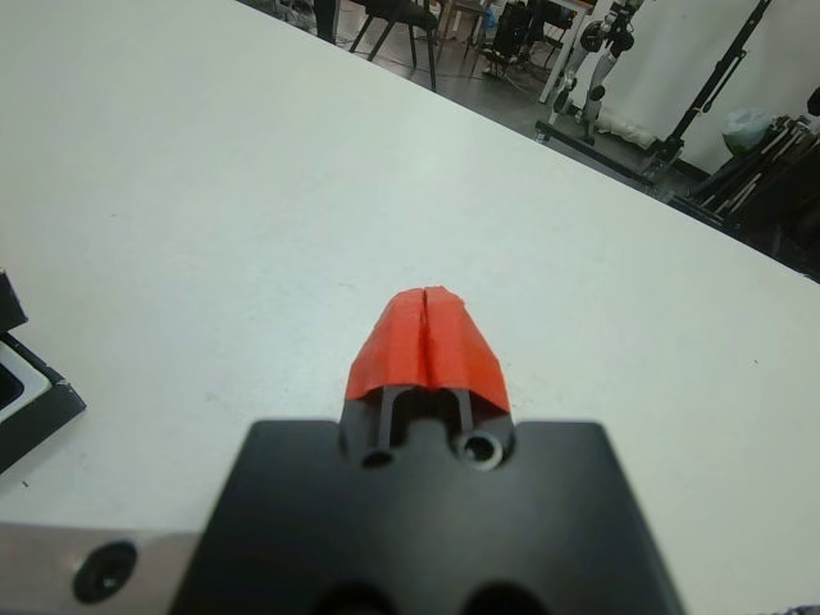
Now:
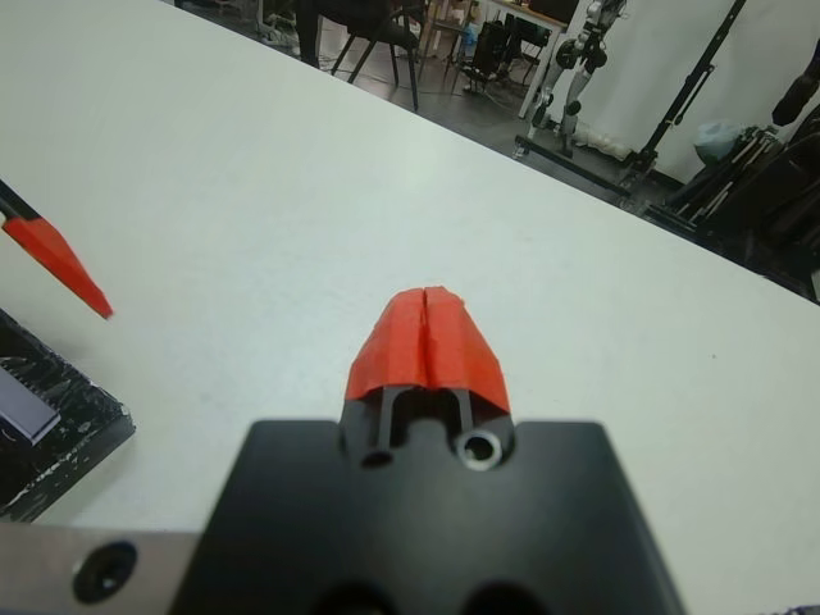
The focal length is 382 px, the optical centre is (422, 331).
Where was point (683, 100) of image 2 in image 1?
[712, 87]
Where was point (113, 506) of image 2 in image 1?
[104, 504]
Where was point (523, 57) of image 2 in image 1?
[545, 39]
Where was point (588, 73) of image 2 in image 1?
[614, 57]
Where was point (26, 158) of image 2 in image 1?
[31, 136]
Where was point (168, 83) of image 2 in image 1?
[179, 61]
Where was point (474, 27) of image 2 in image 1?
[496, 8]
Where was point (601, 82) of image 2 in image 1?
[627, 66]
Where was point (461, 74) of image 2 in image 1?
[481, 57]
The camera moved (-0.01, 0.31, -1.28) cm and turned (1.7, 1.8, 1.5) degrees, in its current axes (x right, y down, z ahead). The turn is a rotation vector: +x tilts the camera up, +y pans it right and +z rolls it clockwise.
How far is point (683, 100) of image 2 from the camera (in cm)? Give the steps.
In image 1: (712, 87)
Lens distortion: small
Without the rotation = (712, 87) rotated by (-1.7, -1.8, -1.5) degrees = (683, 101)
Parallax in y = 101 - 100 = 1 px, too small to triangulate
Estimated depth ≈ 237.2 cm
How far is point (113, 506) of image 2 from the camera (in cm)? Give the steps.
In image 1: (104, 504)
Lens distortion: small
Without the rotation = (104, 504) rotated by (-1.7, -1.8, -1.5) degrees = (83, 532)
Parallax in x = 83 - 113 = -30 px
Pixels from centre = 83 - 422 = -339 px
Depth = (focal length * move right - pixels from centre * move ahead) / parallax = (382 * (-0.01) - (-339) * (-1.28)) / (-30) = (-3.82 - 433.92) / (-30) = -437.74 / (-30) = 14.6 cm
